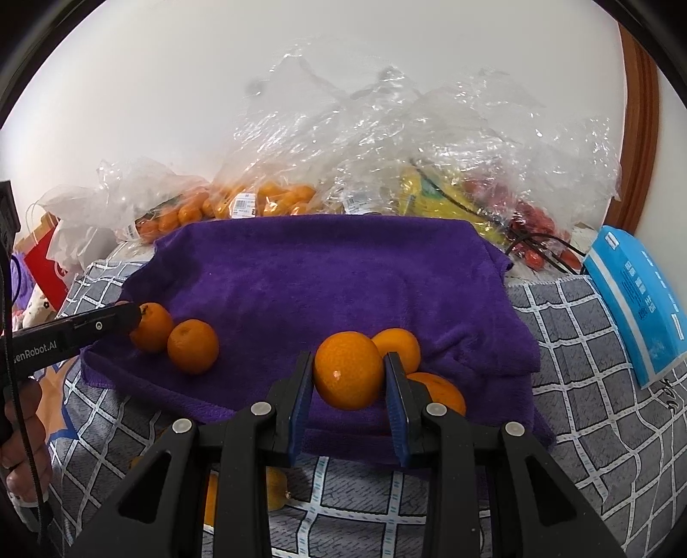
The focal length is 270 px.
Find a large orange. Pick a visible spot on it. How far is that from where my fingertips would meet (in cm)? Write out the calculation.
Where the fingertips would meet: at (350, 365), depth ≈ 12.9 cm
Large orange: at (349, 368), depth ≈ 10.2 cm
Forward = object depth - fingertip depth = 10.2 - 12.9 = -2.7 cm
Right of the fingertips ≈ -0.1 cm
Down from the fingertips ≈ -0.6 cm
Straight-line distance = √(forward² + right² + down²) = √((-2.7)² + (-0.1)² + (-0.6)²) = 2.8 cm
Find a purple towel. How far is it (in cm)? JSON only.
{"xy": [280, 283], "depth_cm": 23.5}
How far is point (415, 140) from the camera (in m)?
0.254
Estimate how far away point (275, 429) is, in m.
0.072
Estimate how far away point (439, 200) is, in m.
0.263
